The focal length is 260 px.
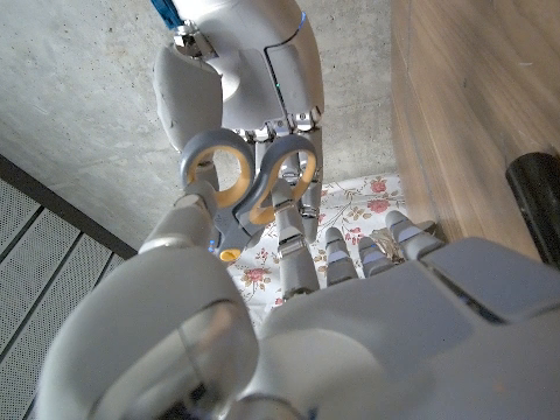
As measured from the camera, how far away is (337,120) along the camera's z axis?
33.49 inches

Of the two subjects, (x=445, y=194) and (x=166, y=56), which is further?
(x=445, y=194)

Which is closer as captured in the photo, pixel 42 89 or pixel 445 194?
pixel 445 194

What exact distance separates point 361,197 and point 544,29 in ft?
2.325

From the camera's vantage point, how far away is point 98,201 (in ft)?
4.423

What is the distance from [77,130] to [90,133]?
0.042 m

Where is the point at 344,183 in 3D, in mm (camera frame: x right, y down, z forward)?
(237, -86, 917)

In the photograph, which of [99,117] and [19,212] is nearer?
[99,117]

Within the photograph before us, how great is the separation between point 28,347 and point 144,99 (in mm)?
1102

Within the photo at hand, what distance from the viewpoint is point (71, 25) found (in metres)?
0.751

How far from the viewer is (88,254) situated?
1.443 metres

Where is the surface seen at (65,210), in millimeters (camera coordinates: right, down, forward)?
(-1047, 5, 1370)

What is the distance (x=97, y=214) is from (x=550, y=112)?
5.586 feet

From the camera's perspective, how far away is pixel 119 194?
1.288 metres

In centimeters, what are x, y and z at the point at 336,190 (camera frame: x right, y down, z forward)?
(20.4, -6.2, 90.3)

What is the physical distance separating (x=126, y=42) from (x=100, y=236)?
108.3cm

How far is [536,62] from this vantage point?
14.3cm

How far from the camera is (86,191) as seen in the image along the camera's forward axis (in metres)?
1.299

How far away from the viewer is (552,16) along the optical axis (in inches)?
5.04

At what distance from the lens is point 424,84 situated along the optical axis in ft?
1.275

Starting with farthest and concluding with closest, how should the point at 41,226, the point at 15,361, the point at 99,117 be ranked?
the point at 41,226, the point at 15,361, the point at 99,117

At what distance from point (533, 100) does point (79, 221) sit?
1.734m

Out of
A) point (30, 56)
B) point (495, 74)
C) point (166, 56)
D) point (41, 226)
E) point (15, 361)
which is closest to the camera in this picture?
point (166, 56)
